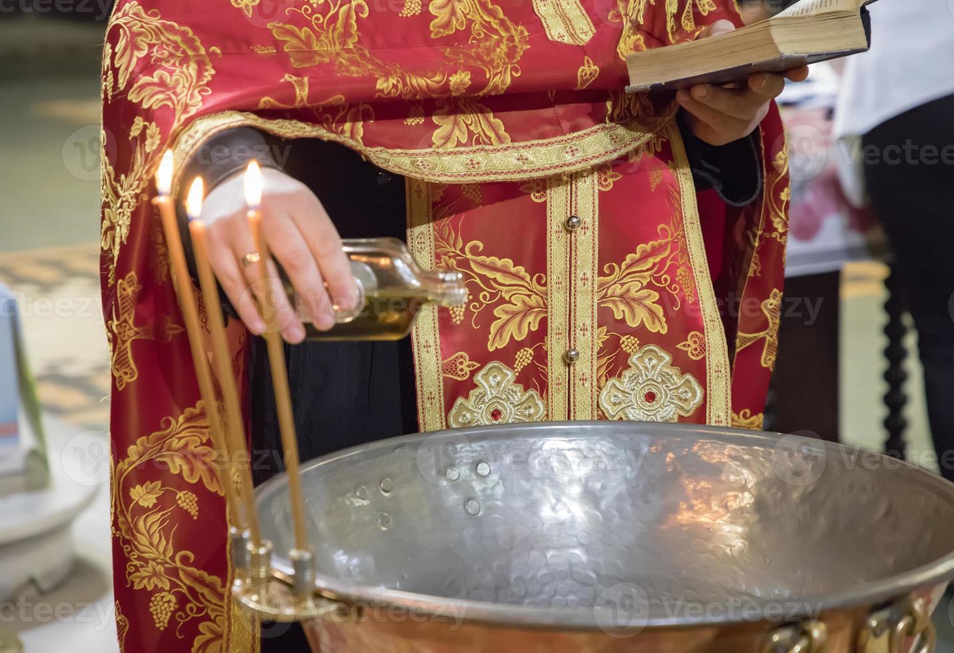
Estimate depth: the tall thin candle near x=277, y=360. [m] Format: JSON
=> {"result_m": 1.06}
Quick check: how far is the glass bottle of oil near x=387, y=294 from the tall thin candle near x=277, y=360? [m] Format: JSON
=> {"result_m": 0.18}
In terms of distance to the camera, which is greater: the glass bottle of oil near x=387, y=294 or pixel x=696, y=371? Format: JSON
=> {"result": "pixel x=696, y=371"}
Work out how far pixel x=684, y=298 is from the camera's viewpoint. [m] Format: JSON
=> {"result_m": 1.70}
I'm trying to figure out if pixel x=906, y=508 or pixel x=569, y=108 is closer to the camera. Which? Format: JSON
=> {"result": "pixel x=906, y=508"}
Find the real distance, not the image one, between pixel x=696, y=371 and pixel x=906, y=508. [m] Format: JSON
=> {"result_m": 0.48}
